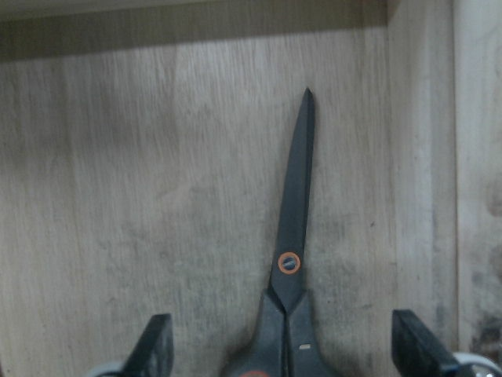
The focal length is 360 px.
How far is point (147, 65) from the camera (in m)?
0.167
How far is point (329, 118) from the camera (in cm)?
17.1
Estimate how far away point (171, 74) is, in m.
0.167
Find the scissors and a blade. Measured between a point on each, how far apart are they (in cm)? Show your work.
Scissors: pixel (283, 349), depth ≈ 17.6 cm
Blade: pixel (286, 275), depth ≈ 17.3 cm
Difference in the image plane ≈ 3.7 cm
Depth difference = 17.6 − 17.3 = 0.3 cm
Total distance = √(difference in the image plane² + depth difference²) = √(3.7² + 0.3²) = 3.7 cm
